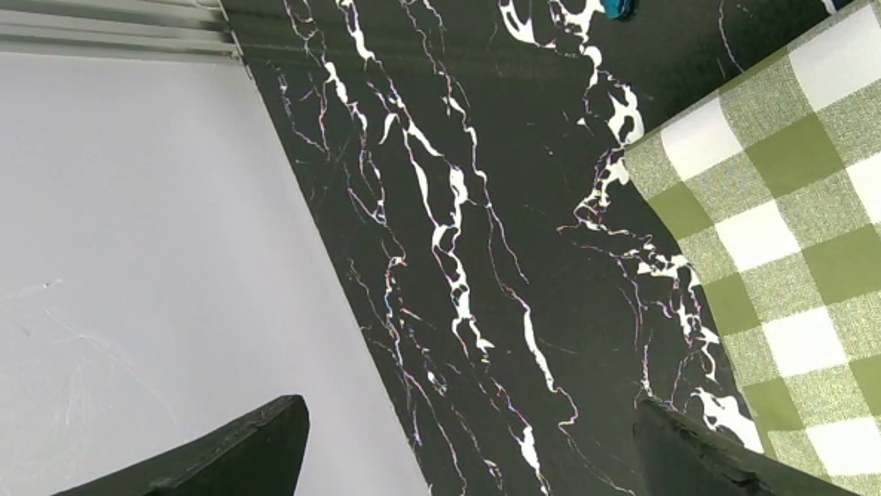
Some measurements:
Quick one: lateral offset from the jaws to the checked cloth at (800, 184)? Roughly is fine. Roughly 5in to the right.
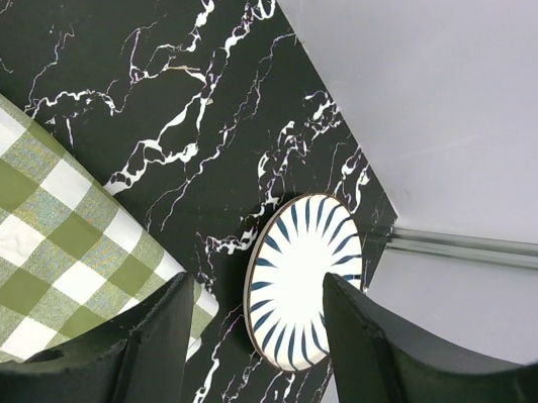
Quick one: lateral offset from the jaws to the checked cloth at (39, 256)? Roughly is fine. Roughly 5in to the left.
